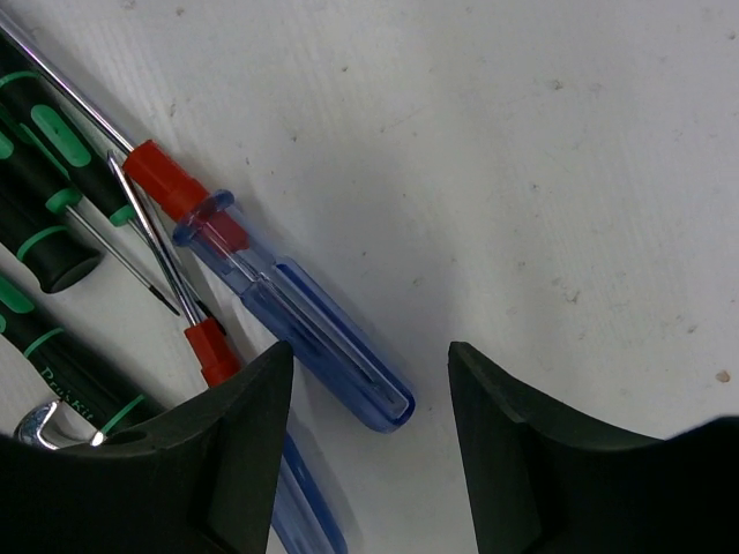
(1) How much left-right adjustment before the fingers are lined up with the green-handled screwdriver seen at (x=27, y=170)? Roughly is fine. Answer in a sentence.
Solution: The horizontal offset in the image from the tool tip to the green-handled screwdriver seen at (x=27, y=170) is 0.10 m left.
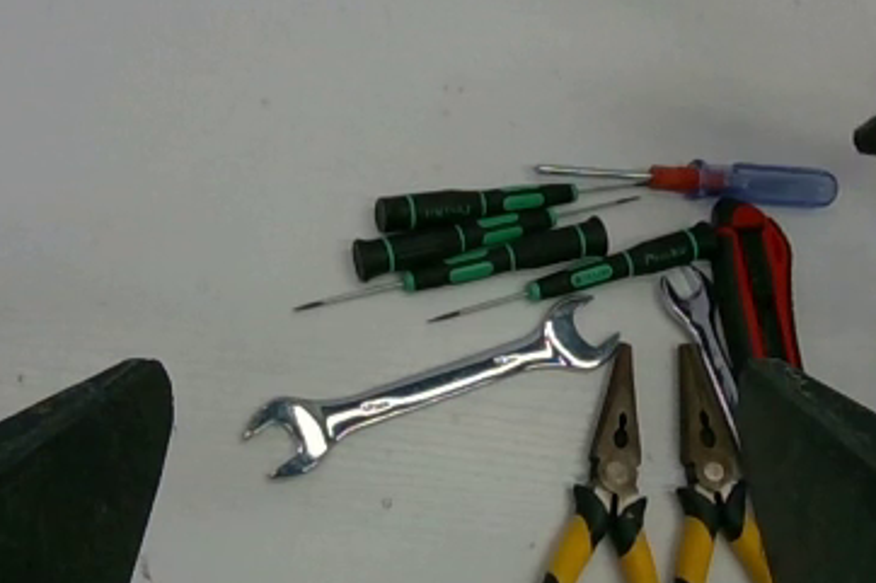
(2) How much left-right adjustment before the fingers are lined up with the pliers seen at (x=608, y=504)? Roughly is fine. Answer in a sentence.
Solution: The horizontal offset in the image from the tool tip to the pliers seen at (x=608, y=504) is 0.06 m right.
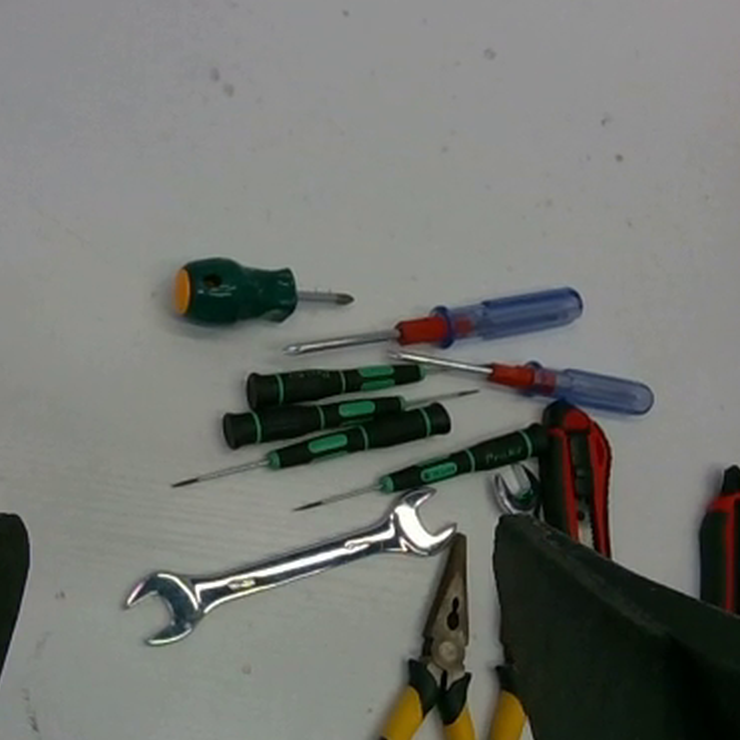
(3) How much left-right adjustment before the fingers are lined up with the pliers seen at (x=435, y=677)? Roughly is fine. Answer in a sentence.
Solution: The horizontal offset in the image from the tool tip to the pliers seen at (x=435, y=677) is 0.08 m right.
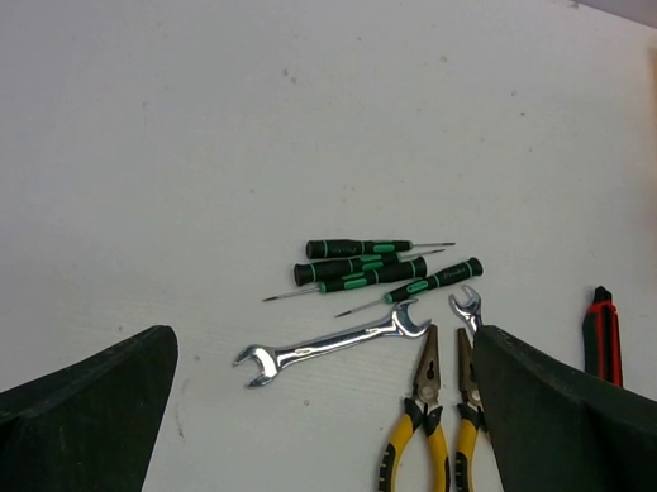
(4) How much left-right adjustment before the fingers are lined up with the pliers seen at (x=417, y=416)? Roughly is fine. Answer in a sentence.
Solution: The horizontal offset in the image from the tool tip to the pliers seen at (x=417, y=416) is 0.07 m right.
